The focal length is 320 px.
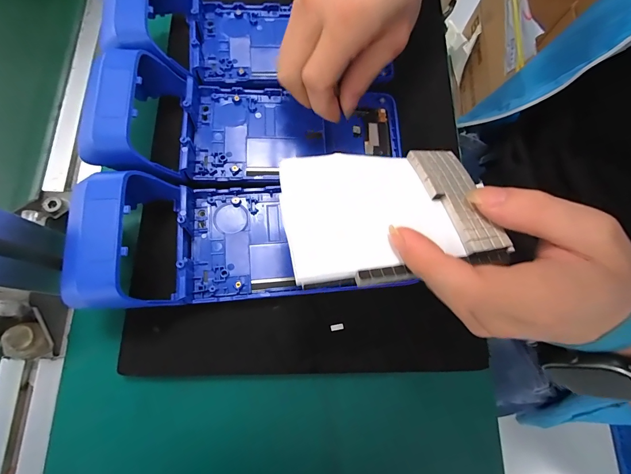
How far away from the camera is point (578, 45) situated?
27.7 cm

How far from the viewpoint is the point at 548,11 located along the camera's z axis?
1094 mm

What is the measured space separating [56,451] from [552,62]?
1.648ft

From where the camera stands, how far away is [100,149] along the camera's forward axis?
0.201 metres

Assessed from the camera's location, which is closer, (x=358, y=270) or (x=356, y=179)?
(x=358, y=270)

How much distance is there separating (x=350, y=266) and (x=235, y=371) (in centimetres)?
11.7

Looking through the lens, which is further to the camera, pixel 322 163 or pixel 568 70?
pixel 568 70

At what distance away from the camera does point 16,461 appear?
0.204 m

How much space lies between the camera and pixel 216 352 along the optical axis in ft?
0.708

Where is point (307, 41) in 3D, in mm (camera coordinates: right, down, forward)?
(-5, -123, 204)

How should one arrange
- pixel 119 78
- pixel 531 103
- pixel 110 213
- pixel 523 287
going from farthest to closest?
1. pixel 531 103
2. pixel 119 78
3. pixel 110 213
4. pixel 523 287

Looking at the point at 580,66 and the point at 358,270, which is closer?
the point at 358,270

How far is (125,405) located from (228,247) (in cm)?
12.5

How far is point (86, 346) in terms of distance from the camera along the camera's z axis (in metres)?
0.220

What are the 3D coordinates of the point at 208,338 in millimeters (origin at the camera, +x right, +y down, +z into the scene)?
(-72, 68, 218)

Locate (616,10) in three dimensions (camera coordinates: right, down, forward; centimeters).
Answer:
(22.5, -16.9, 24.2)

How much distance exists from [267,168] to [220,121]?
0.054 meters

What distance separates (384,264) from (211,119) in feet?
0.606

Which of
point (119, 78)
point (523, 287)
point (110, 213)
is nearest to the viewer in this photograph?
point (523, 287)

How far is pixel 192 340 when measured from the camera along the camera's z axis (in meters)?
0.217

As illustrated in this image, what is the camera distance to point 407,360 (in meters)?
0.224

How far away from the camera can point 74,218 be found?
0.617 feet
